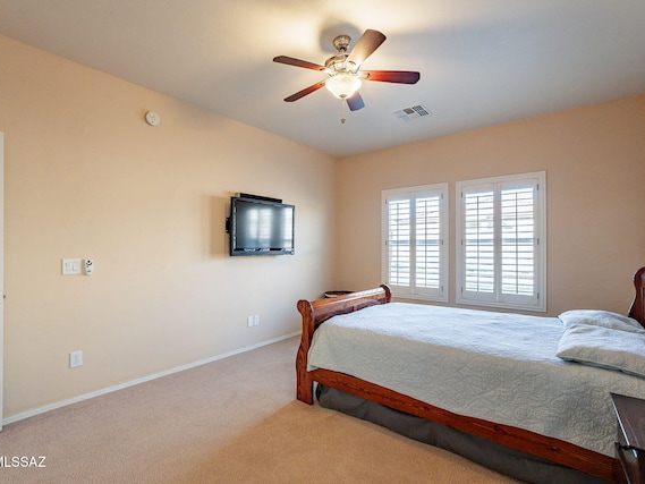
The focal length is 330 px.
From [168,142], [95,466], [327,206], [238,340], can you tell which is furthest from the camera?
[327,206]

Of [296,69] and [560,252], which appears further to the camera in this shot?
[560,252]

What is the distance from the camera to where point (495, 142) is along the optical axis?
4.16 meters

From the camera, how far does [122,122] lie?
9.80ft

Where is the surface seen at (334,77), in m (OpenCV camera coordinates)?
(0.08, -1.18, 2.36)

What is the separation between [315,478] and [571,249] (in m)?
3.56

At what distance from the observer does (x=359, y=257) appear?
5.33m

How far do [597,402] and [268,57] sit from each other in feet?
9.99

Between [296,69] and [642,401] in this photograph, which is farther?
[296,69]

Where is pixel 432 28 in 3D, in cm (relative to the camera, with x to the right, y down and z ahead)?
(76, -149, 234)

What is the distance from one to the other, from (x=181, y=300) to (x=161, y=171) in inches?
53.3

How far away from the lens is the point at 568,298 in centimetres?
372

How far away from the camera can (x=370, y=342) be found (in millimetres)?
2430

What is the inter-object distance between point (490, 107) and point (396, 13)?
194 centimetres

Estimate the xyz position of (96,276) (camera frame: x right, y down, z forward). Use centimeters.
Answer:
(-198, 30, 281)

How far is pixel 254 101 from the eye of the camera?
11.3 feet

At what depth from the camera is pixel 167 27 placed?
228 cm

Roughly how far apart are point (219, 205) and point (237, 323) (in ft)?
4.73

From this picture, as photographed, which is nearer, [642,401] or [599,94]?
[642,401]

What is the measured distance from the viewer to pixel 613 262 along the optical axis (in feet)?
11.5

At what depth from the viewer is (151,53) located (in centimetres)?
258

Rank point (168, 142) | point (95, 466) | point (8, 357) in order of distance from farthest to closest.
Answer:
point (168, 142) → point (8, 357) → point (95, 466)

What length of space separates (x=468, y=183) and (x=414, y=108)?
1.33 meters
